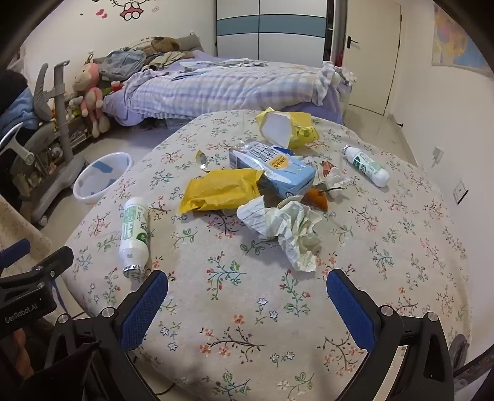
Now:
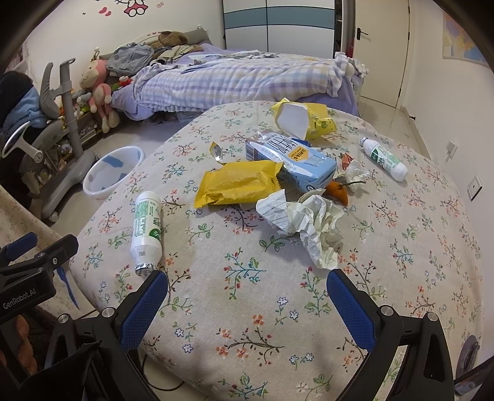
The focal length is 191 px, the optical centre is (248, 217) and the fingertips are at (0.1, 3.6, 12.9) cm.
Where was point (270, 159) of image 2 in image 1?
[252, 167]
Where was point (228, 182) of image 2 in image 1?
[211, 189]
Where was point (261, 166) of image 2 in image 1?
[242, 174]
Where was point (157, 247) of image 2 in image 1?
[144, 250]
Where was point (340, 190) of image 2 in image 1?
[320, 196]
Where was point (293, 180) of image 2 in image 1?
[273, 187]
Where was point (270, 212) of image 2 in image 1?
[250, 217]
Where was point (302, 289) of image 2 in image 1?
[281, 291]
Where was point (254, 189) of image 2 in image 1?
[235, 196]
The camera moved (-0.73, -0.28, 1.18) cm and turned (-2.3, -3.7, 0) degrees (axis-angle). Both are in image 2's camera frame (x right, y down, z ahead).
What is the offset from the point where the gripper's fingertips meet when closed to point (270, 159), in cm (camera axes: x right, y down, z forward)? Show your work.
Same point in image 1: (252, 167)
Lens distortion: small
With the camera's turn undone = (252, 167) rotated by (2.3, 3.7, 0) degrees = (264, 159)
Parallax in x = 264 − 270 = -6 px, too small to triangulate
Estimated depth ≈ 22.7 cm
Right of the camera ≈ 2.7 cm
Down from the camera ≈ -7.1 cm
From the fingertips = (right, down, depth) − fingertips = (2.7, -7.1, 22.7) − (0.1, 3.6, 12.9) = (2.6, -10.7, 9.8) cm
Between the fingers? no
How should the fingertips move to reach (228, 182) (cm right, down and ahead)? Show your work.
Same point in image 1: (211, 189)
Lens distortion: small
With the camera's turn undone = (211, 189) rotated by (2.3, 3.7, 0) degrees = (223, 181)
Parallax in x = 223 − 228 = -5 px, too small to triangulate
Estimated depth ≈ 23.1 cm
Right of the camera = (x − centre x) × depth / focal length = (228 − 248) × 23.1 / 191 = -2.4 cm
Down from the camera = (y − centre y) × depth / focal length = (182 − 217) × 23.1 / 191 = -4.2 cm
From the fingertips = (right, down, depth) − fingertips = (-2.4, -4.2, 23.1) − (0.1, 3.6, 12.9) = (-2.5, -7.8, 10.2) cm
Between the fingers? no
